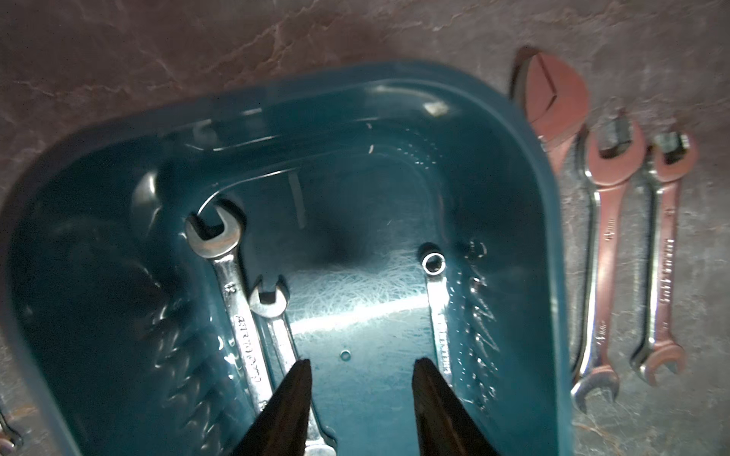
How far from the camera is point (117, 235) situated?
0.10 m

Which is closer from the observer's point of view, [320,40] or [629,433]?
[320,40]

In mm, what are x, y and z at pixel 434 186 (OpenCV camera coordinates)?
(38, -20, 137)

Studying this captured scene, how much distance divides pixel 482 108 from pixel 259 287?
13.0 cm

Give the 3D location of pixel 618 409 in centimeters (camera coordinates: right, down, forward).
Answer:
(18.1, 12.2, 18.1)

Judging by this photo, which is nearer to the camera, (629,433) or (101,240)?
(101,240)

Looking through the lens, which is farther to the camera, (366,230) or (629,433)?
(629,433)

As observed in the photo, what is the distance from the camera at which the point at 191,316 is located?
131 millimetres

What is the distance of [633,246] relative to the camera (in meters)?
0.16

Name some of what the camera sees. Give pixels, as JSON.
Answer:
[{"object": "ring-ended wrench", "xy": [439, 315]}]

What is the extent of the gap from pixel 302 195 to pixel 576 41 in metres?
0.16

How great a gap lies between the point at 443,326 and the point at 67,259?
6.48 inches

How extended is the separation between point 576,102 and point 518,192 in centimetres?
8.3

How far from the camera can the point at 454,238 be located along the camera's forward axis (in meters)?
0.14

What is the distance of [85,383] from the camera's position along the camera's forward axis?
84mm

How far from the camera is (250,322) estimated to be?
0.14 m

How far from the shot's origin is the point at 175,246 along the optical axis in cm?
12.5

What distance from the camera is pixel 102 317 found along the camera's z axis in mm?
92
